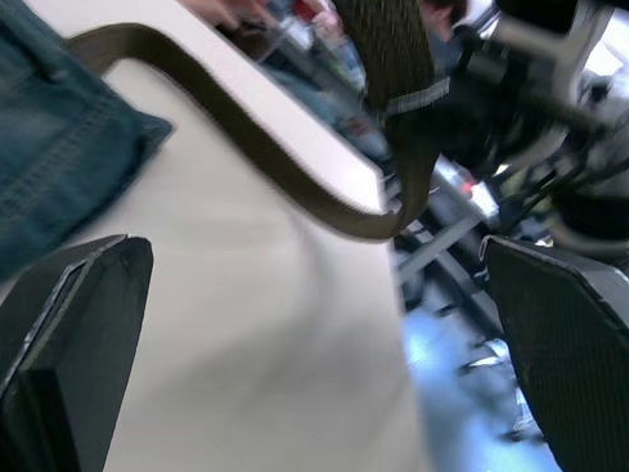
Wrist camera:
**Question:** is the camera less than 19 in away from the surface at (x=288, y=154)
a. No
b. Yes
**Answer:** b

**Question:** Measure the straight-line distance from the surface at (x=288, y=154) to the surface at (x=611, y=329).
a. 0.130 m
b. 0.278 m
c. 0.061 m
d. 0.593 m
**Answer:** b

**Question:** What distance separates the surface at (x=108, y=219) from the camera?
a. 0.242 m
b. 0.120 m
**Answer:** a

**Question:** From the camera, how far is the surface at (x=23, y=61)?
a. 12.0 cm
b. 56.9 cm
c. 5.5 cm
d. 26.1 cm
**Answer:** d

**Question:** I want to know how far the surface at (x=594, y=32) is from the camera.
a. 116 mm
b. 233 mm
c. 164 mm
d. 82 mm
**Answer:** b

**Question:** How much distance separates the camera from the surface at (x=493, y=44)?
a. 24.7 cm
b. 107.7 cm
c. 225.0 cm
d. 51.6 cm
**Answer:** a

